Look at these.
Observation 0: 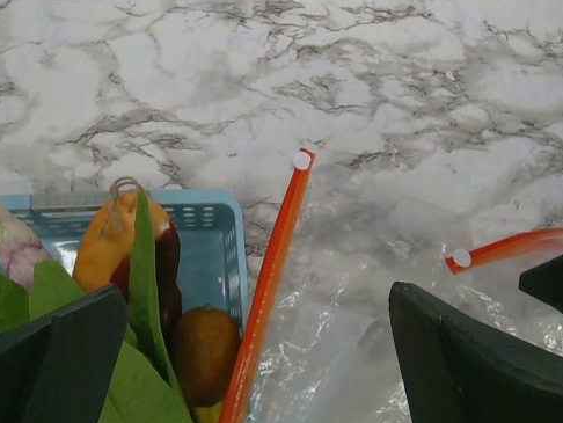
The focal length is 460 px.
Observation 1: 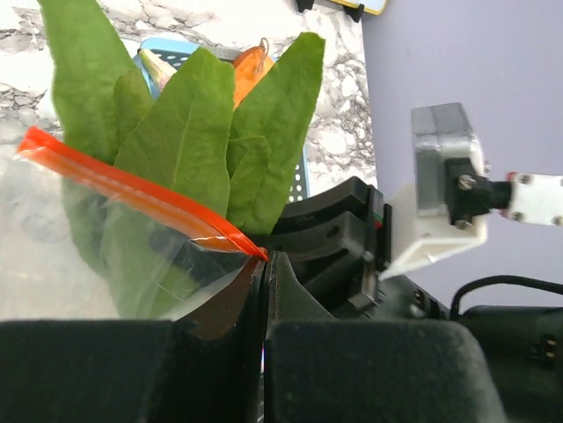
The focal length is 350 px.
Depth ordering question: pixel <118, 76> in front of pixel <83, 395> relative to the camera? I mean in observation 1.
No.
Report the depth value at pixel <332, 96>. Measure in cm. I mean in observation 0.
Approximately 45.7 cm.
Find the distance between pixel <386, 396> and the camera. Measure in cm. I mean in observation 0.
It's roughly 40.0 cm from the lens.
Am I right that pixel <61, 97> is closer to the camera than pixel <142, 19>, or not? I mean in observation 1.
Yes.
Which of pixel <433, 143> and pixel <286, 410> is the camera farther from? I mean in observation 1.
I'd go with pixel <433, 143>.
